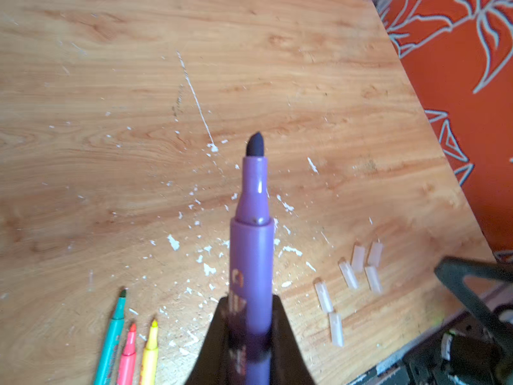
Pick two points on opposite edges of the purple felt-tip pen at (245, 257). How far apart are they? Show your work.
Actual size ≈ 1.4 cm
Edge pixels: (230, 257), (273, 258)
Apparent size = √((273 - 230)² + (258 - 257)²) = 43 px
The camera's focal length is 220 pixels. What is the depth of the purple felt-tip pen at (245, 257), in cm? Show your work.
Depth = focal length · actual size / apparent size = 220 · 1.4 / 43 = 7.2 cm
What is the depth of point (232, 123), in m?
0.354
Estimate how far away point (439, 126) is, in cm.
57.5
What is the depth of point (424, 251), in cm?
40.2
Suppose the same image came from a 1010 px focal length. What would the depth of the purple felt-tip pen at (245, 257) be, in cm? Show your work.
Depth = focal length · actual size / apparent size = 1010 · 1.4 / 43 = 32.9 cm
